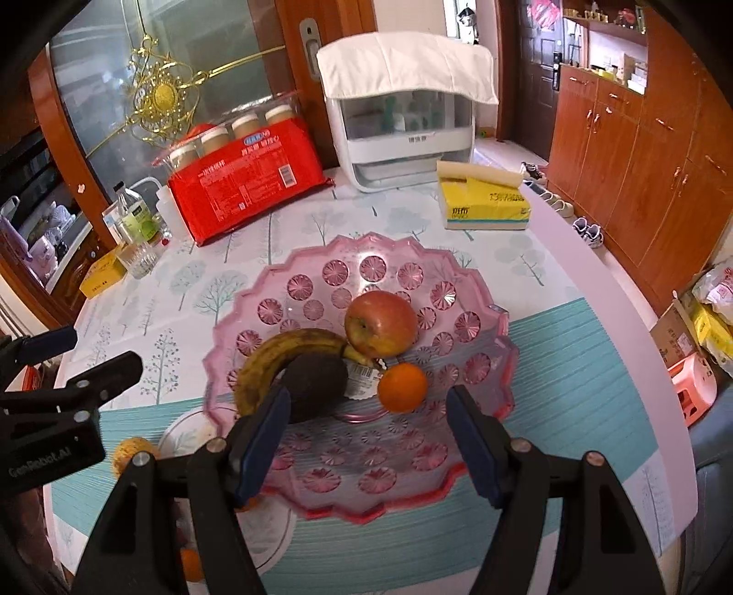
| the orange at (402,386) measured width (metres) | 0.04 |
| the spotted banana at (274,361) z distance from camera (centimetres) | 24 |
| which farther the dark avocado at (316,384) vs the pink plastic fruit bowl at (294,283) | pink plastic fruit bowl |
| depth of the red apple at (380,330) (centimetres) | 25 |
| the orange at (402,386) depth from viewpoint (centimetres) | 23 |
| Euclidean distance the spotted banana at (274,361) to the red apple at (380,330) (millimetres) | 100 |
